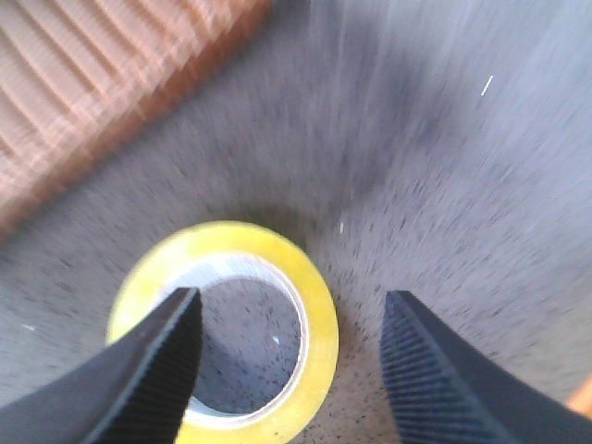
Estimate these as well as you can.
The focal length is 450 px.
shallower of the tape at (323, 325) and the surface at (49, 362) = tape at (323, 325)
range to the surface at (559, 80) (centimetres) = 31
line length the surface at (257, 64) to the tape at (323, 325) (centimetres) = 19
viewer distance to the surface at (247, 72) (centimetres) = 32
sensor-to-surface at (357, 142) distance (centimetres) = 30
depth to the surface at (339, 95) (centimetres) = 31
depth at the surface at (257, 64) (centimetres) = 32
